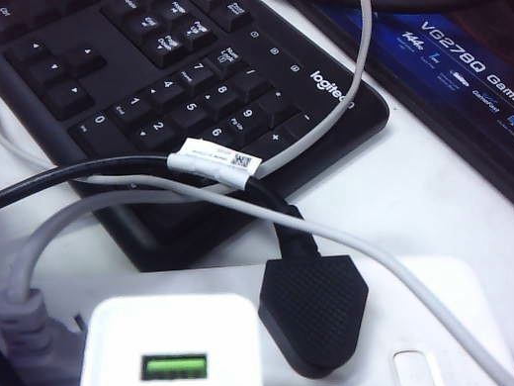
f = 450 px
Depth reading at the small green-lit port in cm? Leave out the unit.
Answer: 8.2
If you measured the small green-lit port with a tape, what would you get along its longest side in cm? Leave out the unit.
Answer: 1.2
what's the real distance the small green-lit port located at column 172, row 367 to the black plug located at column 313, row 310
In cm, please. Leave out the unit.
Answer: 6.8
